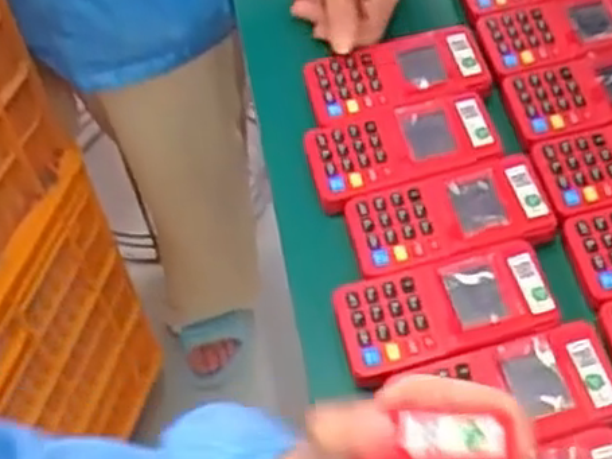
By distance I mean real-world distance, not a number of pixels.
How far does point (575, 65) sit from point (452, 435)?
0.36 m

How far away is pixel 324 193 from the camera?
595mm

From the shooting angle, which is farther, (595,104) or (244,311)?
(244,311)

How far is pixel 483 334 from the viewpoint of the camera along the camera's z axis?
0.51m

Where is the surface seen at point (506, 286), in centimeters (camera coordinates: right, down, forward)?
(11.5, 3.2, 53.1)

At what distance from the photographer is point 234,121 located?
1.00m

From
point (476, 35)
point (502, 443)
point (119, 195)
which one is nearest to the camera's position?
point (502, 443)

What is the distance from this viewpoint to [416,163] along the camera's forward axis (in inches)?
23.27

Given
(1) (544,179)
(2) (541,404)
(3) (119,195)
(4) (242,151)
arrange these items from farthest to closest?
1. (3) (119,195)
2. (4) (242,151)
3. (1) (544,179)
4. (2) (541,404)

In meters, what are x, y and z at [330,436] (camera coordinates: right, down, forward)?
(0.009, 0.074, 0.337)

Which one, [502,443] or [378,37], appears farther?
[378,37]

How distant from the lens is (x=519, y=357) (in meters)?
0.50

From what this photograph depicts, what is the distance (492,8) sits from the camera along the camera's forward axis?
0.67m

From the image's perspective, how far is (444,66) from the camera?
63.2cm

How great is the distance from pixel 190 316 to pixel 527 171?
2.626ft

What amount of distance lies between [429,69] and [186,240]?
0.62 metres

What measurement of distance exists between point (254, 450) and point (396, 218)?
210 millimetres

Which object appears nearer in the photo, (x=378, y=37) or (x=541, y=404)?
(x=541, y=404)

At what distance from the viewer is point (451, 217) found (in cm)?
56.8

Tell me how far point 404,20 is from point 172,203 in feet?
1.78

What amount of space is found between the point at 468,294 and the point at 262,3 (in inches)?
11.96

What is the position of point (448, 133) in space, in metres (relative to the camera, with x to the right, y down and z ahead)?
(0.092, -0.062, 0.597)

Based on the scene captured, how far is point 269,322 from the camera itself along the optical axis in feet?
4.83
